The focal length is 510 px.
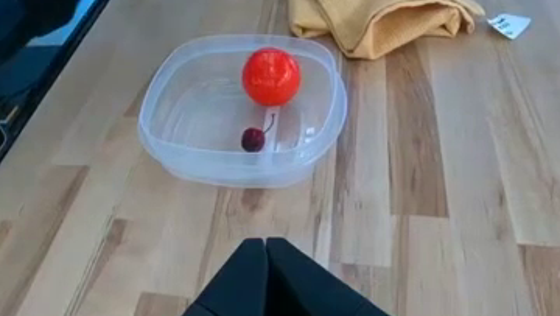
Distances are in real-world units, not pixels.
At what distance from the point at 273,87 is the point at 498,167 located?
20.2cm

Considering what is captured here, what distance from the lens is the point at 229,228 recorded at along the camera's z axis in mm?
405

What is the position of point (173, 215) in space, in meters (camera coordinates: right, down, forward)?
(-0.090, 0.048, 0.415)

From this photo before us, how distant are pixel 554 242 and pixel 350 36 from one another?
0.29 metres

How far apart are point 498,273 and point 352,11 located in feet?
1.09

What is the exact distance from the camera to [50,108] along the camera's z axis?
0.52m

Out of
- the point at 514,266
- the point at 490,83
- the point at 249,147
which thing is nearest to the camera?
the point at 514,266

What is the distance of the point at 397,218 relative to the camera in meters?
0.41

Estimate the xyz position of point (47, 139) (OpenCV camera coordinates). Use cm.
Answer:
(-23.4, -1.9, 48.4)

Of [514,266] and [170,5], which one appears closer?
[514,266]

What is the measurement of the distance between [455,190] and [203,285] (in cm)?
21.8

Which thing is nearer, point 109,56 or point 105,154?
point 105,154

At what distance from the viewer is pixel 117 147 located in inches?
18.62

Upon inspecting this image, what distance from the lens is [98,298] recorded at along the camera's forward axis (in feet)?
1.18

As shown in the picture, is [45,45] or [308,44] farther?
[45,45]

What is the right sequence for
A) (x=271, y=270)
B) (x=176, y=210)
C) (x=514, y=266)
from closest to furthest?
(x=271, y=270), (x=514, y=266), (x=176, y=210)

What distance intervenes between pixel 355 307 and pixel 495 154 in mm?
421

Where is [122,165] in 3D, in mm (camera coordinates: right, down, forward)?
(-147, 7, 456)

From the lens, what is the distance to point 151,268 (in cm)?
37.7

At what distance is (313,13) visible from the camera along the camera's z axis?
60.4cm

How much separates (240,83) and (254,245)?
0.45 metres

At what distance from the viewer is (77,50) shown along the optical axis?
59.6 centimetres

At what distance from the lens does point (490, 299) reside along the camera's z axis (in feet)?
1.18
